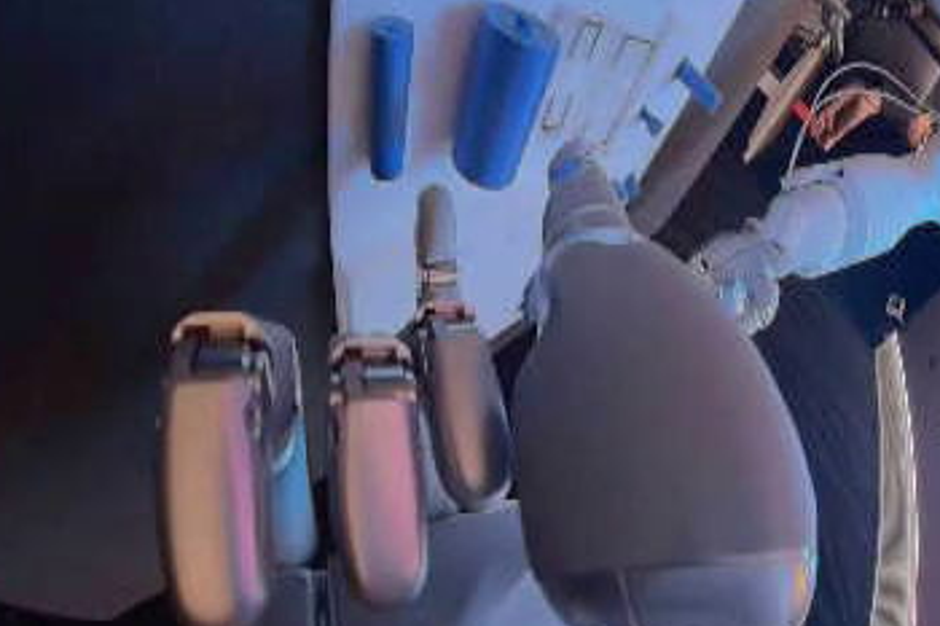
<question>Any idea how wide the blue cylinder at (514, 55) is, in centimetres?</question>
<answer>My estimate is 3.0 centimetres.</answer>
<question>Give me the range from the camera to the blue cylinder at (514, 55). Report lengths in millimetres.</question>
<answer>Depth: 122 millimetres.</answer>
